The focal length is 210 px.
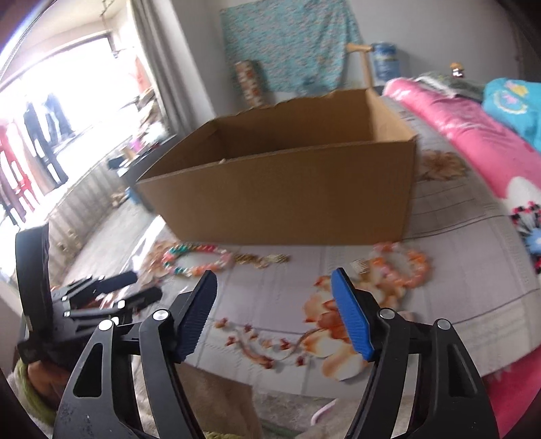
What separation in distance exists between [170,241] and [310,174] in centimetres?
24.7

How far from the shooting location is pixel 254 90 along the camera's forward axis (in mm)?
1678

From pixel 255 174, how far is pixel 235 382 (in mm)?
169

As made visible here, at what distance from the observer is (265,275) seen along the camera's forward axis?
20.2 centimetres

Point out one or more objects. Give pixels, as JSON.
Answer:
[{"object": "peach bracelet", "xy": [401, 267]}]

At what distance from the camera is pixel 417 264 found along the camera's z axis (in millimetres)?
152

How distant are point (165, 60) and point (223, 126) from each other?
5.462ft

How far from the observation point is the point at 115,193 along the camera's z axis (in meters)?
1.89

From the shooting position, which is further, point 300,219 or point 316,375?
point 300,219

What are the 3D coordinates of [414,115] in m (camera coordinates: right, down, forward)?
(0.325, -0.250, 0.360)

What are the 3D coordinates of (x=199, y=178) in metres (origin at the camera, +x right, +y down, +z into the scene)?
(-0.067, -0.039, 0.173)

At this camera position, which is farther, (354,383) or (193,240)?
(193,240)

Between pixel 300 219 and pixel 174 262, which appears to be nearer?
pixel 300 219

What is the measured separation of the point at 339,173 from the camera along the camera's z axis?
0.14 metres

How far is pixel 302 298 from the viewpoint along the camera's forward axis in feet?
0.57

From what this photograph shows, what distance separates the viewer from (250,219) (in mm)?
199

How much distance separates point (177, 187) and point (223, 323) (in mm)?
140

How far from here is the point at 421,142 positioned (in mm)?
274
